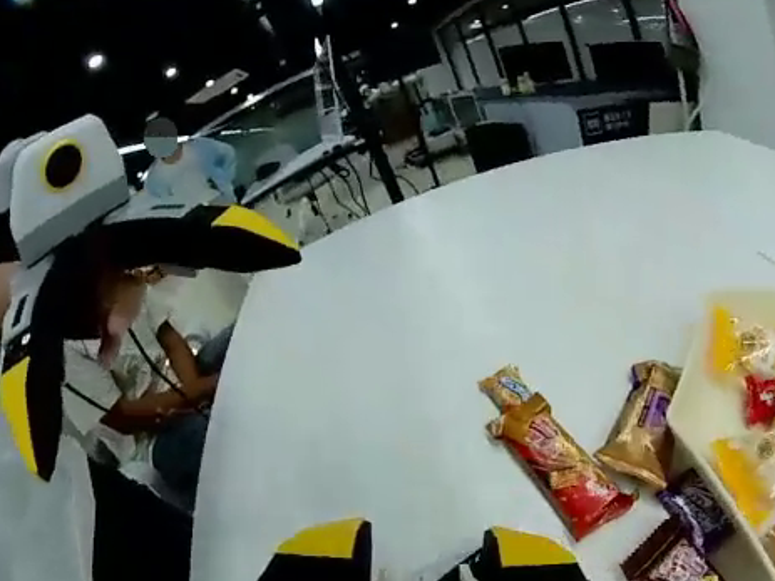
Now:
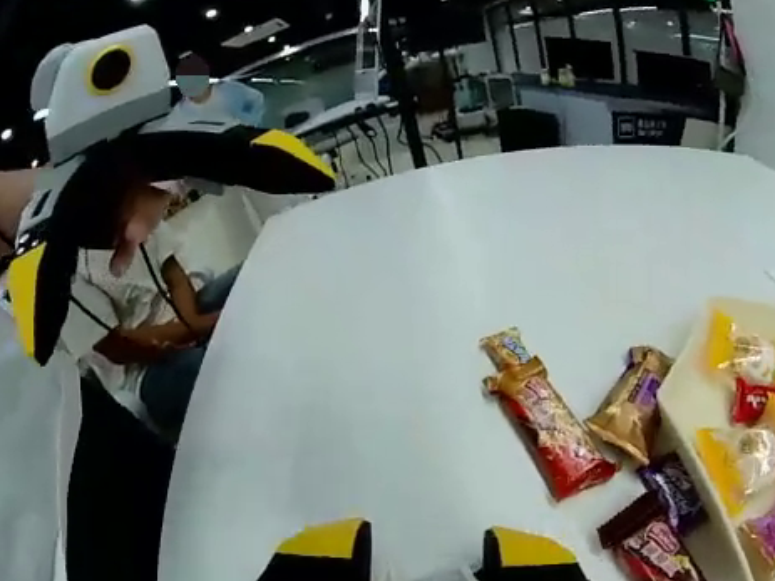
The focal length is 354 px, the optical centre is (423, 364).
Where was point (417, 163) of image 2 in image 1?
[393, 197]
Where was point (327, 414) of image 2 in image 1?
[334, 479]
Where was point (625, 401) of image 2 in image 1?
[634, 426]
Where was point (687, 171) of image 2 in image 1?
[661, 159]
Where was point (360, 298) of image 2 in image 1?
[353, 352]
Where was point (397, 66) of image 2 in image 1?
[357, 103]
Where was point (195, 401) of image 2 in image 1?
[203, 475]
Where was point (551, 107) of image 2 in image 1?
[517, 117]
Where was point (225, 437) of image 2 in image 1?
[237, 511]
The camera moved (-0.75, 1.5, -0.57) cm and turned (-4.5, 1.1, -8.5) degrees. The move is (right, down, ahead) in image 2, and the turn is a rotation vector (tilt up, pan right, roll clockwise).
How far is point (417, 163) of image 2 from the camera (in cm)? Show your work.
Match in image 1: (393, 197)
Lens distortion: too large to triangulate
Depth by eye ≈ 81.8 cm
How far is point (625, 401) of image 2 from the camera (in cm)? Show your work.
Match in image 1: (634, 426)
Lens distortion: too large to triangulate
Depth by eye ≈ 16.5 cm
